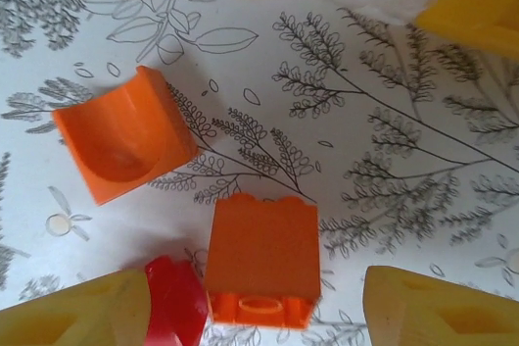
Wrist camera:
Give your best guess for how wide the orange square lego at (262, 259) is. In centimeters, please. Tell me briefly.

About 3.1 centimetres.

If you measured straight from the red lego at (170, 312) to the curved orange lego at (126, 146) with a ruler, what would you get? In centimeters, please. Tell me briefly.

They're about 5.3 centimetres apart.

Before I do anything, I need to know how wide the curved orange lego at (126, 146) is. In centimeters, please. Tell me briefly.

My estimate is 3.4 centimetres.

